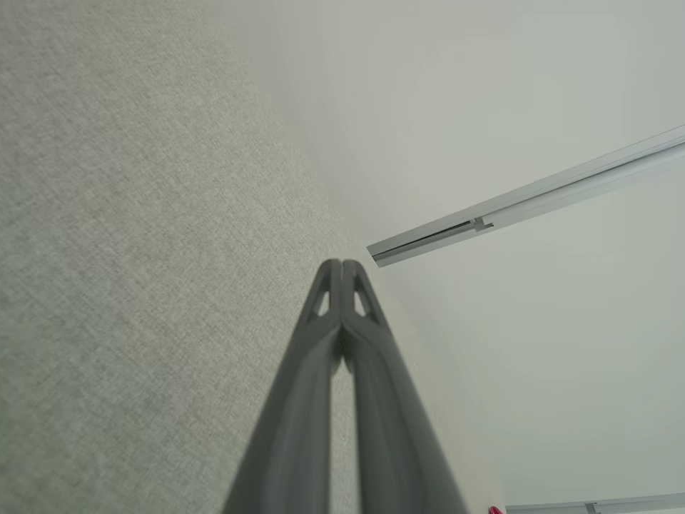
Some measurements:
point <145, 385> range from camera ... 15.1 cm
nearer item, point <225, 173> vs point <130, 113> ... point <130, 113>
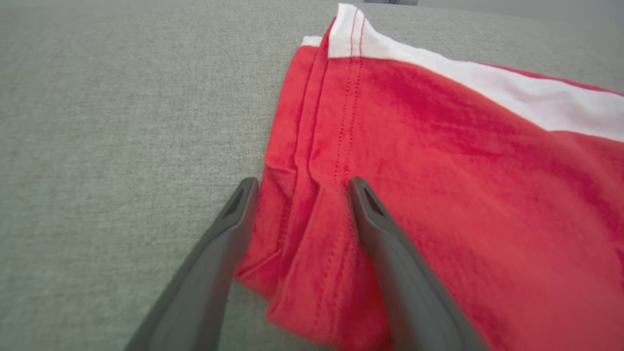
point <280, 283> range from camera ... 8.3 cm
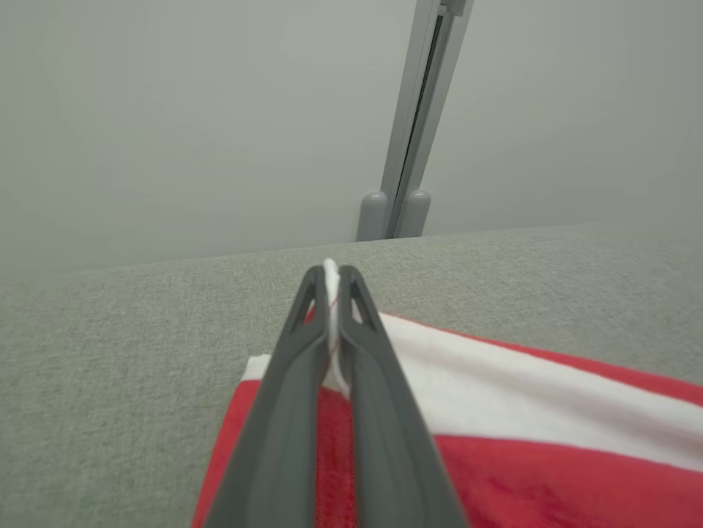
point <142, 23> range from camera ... 34.6 cm
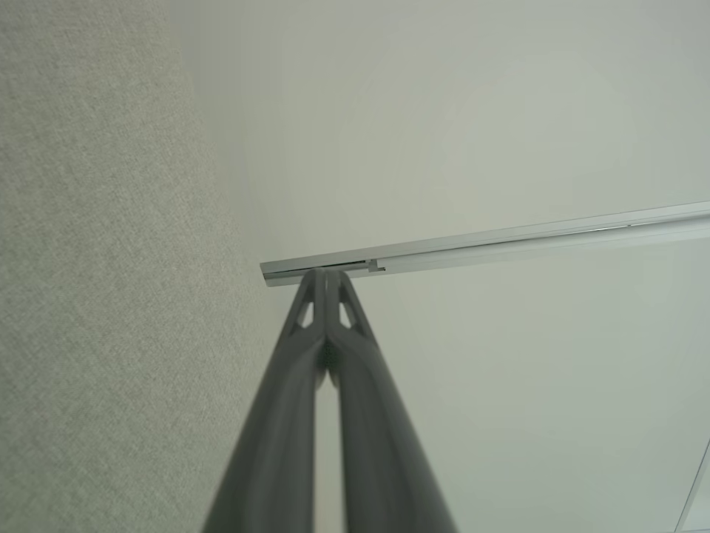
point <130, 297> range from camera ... 20.5 cm
